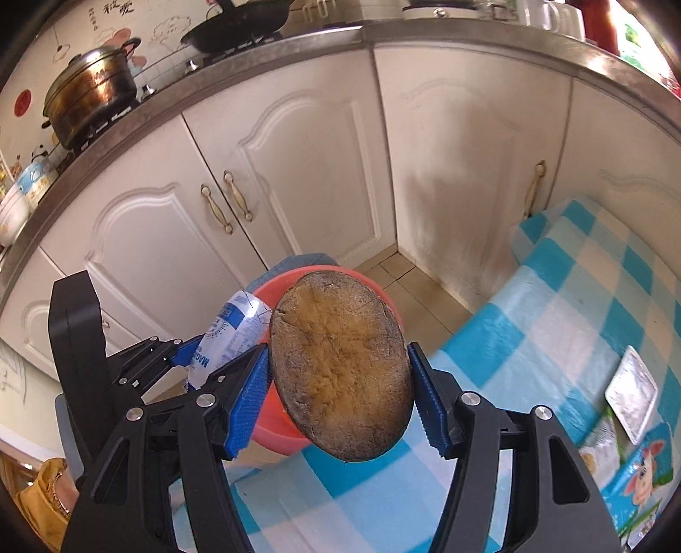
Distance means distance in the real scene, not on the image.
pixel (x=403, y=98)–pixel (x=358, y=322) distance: 54.2 centimetres.
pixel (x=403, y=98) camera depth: 44.9 centimetres.
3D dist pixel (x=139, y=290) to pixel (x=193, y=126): 38.0 centimetres.
